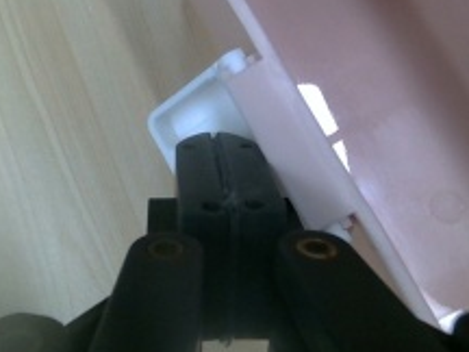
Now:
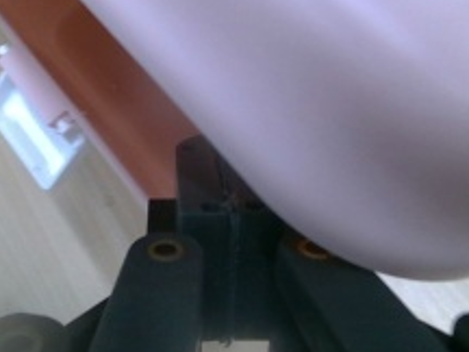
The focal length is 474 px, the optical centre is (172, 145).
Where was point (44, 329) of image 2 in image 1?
on the gripper
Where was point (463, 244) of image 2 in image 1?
out of view
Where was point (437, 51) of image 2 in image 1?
out of view
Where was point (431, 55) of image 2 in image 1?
out of view
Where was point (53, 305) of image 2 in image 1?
hidden
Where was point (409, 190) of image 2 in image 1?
out of view
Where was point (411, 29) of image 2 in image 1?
out of view
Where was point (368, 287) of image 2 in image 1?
on the gripper
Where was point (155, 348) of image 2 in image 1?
on the gripper
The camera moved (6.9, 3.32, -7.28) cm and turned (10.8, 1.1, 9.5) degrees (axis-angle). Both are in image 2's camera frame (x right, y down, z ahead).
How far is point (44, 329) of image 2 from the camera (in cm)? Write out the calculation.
In image 1: it moves with the camera, so can't triangulate
Depth by eye ≈ 6.0 cm
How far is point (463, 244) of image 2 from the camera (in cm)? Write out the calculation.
In image 1: out of view, so can't triangulate
Depth by eye ≈ 7.8 cm
